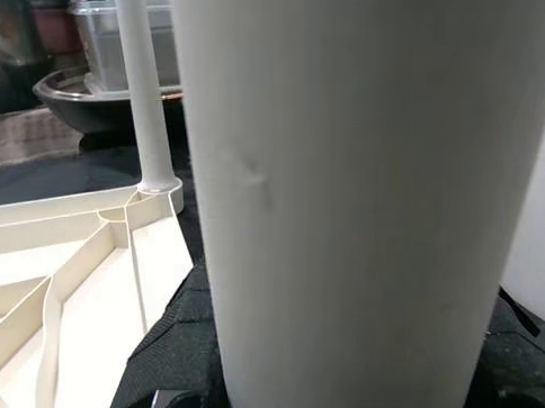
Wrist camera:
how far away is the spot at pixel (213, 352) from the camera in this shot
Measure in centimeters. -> 6.5 centimeters
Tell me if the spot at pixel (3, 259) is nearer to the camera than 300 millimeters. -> no
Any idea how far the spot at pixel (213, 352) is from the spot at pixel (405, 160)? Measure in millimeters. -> 39 millimeters
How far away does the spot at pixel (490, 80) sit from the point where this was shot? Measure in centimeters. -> 4.2 centimeters
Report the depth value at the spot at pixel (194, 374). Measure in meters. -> 0.062 meters
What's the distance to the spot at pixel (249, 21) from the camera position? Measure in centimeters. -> 4.3 centimeters
